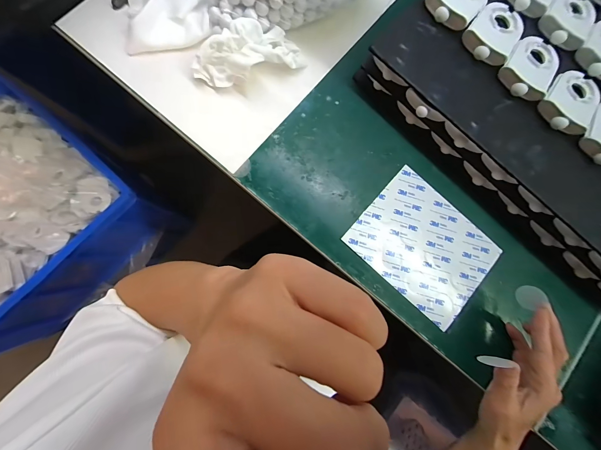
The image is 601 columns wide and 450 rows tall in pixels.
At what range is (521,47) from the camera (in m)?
0.329

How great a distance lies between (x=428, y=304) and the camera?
0.341 meters

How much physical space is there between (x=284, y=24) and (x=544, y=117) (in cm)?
34.1

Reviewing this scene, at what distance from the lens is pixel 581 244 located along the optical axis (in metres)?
0.321

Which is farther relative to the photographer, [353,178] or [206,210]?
[206,210]

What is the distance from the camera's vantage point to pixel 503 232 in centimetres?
36.7

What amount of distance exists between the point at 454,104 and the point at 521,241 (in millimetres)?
211

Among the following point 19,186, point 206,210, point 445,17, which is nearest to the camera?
point 445,17

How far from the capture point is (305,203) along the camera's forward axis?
0.342 metres

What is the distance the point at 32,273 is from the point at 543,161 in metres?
0.935

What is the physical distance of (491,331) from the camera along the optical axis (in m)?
0.347

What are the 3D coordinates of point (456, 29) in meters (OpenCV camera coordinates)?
(0.185, -0.233, 0.321)

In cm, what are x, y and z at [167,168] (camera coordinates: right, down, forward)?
(-52.4, -22.4, 106.6)

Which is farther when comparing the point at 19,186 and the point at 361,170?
the point at 19,186

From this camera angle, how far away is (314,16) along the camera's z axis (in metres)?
0.350

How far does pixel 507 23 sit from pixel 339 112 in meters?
0.227

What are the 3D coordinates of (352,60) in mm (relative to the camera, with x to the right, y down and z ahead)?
(72, -228, 374)

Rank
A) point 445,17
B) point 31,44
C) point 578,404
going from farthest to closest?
point 31,44 → point 578,404 → point 445,17

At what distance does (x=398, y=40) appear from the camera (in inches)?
12.71

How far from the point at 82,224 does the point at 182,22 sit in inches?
20.05

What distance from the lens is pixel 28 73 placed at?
764 millimetres

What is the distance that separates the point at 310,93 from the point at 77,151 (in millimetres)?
574

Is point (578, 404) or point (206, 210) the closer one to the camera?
point (578, 404)
